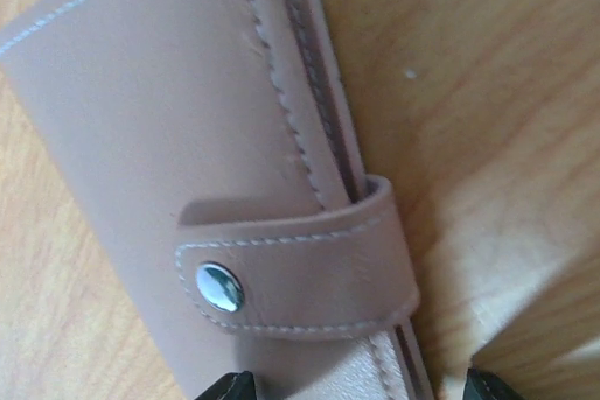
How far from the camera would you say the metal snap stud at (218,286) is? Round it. 8 centimeters
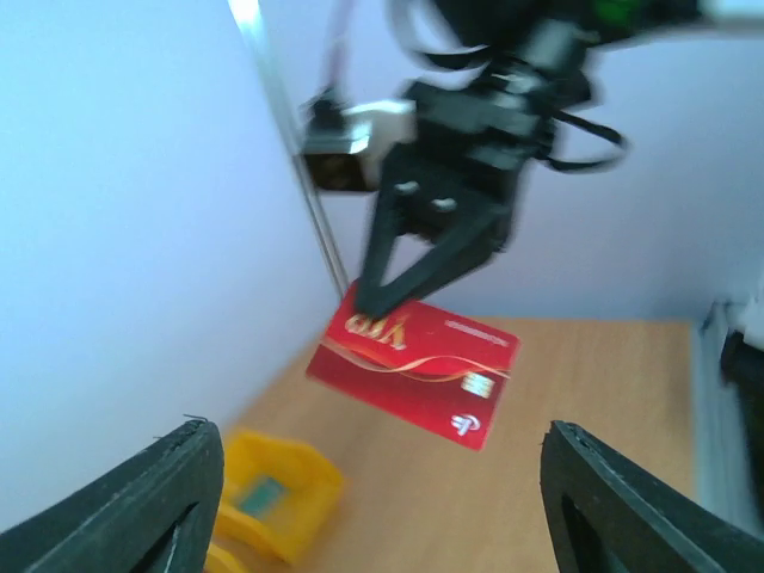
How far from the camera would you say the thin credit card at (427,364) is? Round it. 21 centimeters
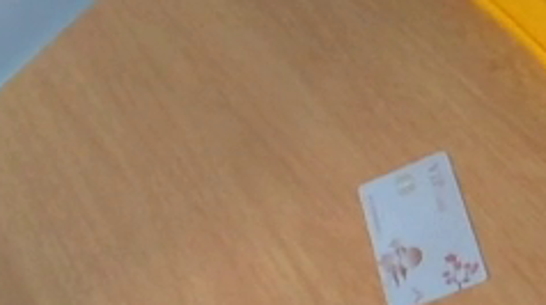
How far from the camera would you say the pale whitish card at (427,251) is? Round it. 48 centimeters
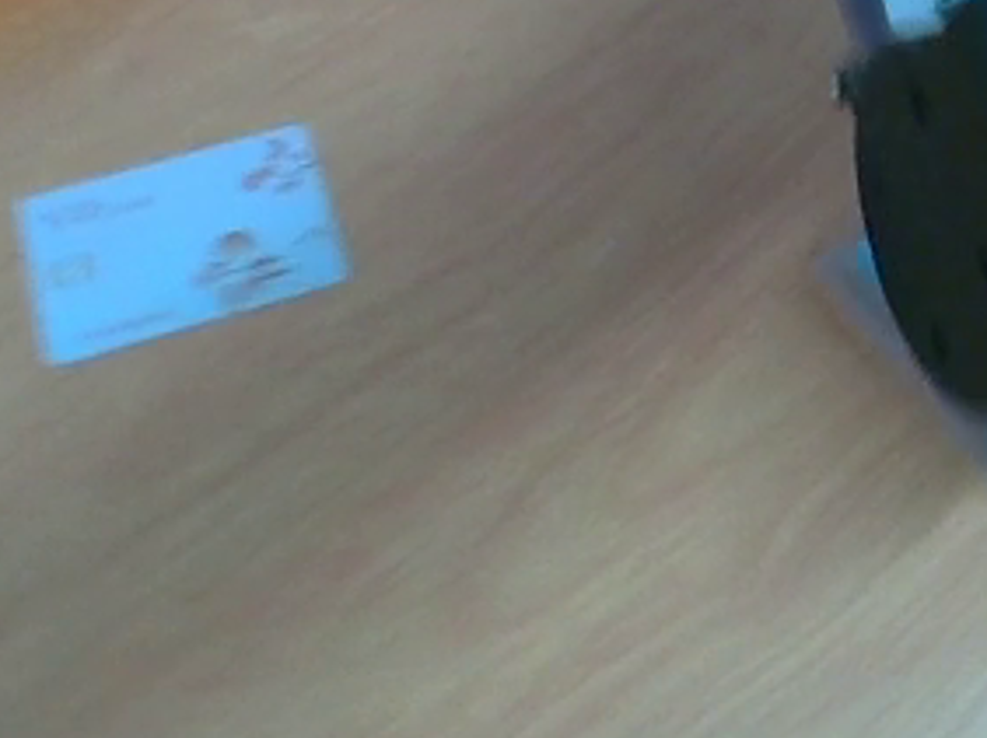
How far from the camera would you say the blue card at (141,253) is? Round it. 39 centimeters
